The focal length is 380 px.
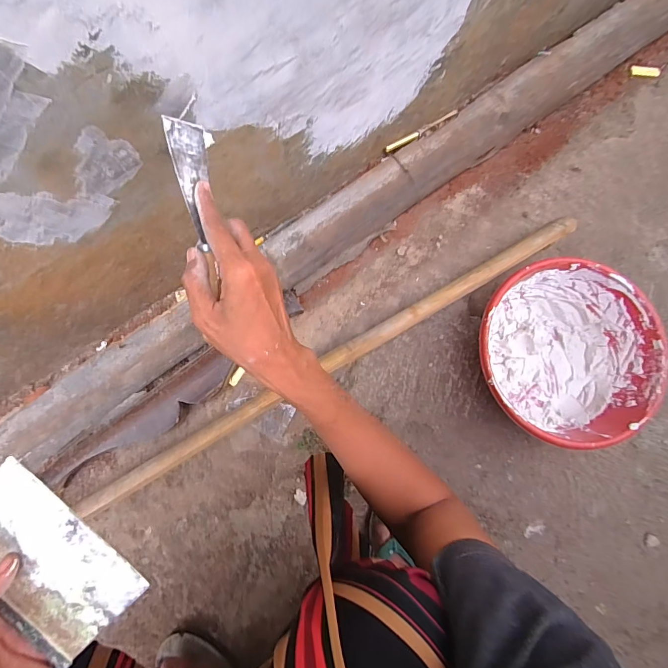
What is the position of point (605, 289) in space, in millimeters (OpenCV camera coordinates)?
(400, -63, 561)

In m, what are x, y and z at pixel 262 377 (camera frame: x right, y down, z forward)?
(-0.057, 0.035, 0.297)

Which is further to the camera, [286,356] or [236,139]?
[236,139]

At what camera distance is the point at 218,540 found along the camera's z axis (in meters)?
0.546

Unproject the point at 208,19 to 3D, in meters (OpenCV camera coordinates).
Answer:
(-0.085, -0.211, 0.264)

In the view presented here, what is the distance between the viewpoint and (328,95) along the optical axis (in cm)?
40.4

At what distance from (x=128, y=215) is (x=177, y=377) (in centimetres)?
24.0

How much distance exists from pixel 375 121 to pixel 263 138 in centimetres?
18.3

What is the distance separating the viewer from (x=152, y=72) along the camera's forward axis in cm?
27.1

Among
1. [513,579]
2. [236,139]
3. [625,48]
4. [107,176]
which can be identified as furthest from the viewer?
[625,48]

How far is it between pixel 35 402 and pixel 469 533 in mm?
547

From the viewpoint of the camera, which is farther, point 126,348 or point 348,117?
point 126,348

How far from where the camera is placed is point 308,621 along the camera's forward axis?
21.8 cm

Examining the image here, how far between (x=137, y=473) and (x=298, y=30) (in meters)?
0.519

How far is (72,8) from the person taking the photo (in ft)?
0.705

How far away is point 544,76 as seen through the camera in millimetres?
616

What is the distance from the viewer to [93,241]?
0.363m

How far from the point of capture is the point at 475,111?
0.595 metres

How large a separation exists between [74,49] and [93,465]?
1.720 feet

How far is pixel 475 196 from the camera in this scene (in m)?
0.645

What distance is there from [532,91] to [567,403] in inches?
19.42

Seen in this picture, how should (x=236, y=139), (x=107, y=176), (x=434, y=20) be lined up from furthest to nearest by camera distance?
(x=434, y=20) → (x=236, y=139) → (x=107, y=176)

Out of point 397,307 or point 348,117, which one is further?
point 397,307
